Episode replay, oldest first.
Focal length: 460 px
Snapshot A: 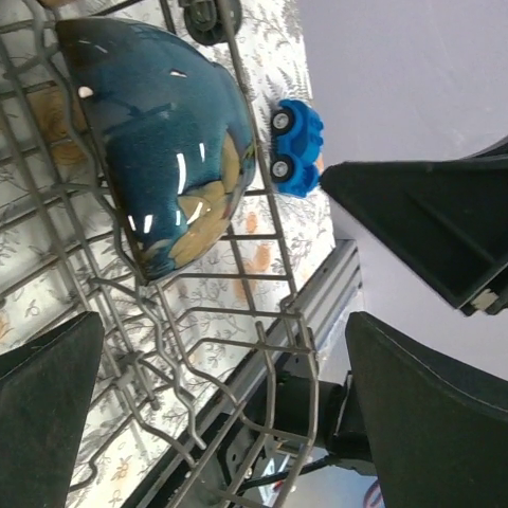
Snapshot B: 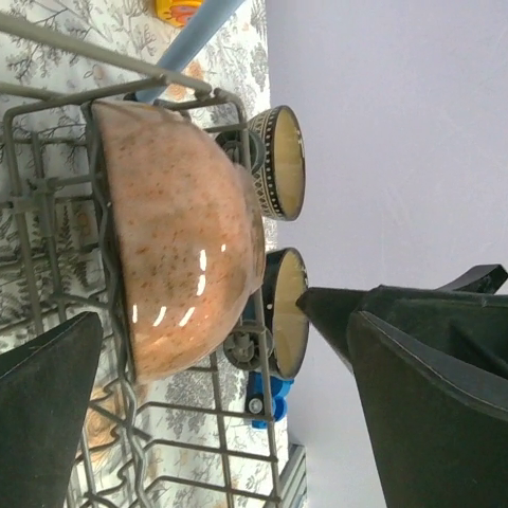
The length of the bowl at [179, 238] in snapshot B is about 10.2 centimeters.
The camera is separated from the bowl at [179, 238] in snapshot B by 16.0 centimeters.
